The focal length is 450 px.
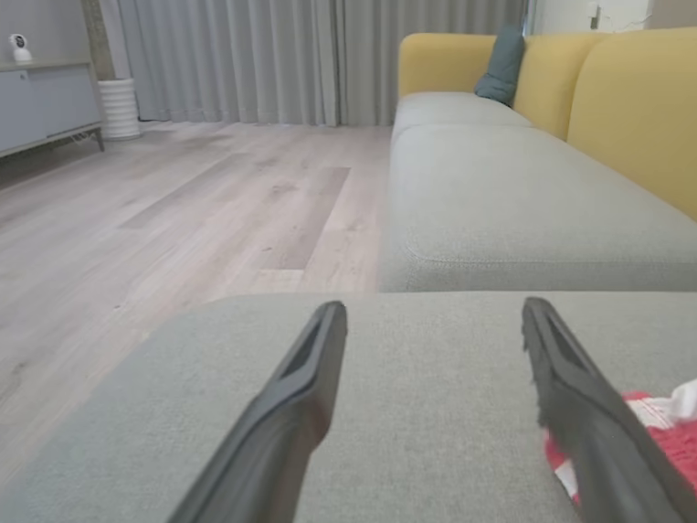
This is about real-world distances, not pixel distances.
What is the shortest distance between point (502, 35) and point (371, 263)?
1698 millimetres

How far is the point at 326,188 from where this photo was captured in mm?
2127

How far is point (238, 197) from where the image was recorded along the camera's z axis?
6.649 feet

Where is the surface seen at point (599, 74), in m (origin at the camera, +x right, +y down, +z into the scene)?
(0.759, -0.576, 1.253)

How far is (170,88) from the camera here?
386.2cm

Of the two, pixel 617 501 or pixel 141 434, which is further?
pixel 141 434

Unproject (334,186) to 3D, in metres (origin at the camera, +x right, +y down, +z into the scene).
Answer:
(-0.057, -0.354, 2.152)

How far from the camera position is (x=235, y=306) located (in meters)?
0.487

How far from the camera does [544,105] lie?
1.716m

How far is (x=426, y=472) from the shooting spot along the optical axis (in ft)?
0.853

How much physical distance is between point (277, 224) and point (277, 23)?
2481 mm

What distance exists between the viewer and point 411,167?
3.456ft

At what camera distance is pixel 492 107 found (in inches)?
79.58

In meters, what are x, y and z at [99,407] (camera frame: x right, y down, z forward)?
(-0.187, 0.111, 0.369)

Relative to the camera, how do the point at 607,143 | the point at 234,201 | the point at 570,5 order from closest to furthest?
the point at 607,143
the point at 234,201
the point at 570,5

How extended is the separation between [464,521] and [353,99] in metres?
3.771

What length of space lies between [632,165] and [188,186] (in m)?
1.853

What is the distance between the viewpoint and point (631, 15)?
1.628 metres

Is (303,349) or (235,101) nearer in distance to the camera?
(303,349)

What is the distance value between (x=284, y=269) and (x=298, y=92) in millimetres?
2729

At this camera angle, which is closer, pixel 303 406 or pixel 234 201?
pixel 303 406

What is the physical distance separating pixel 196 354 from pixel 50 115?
2619 millimetres

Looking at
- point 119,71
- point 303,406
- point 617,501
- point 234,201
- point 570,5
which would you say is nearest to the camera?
point 617,501
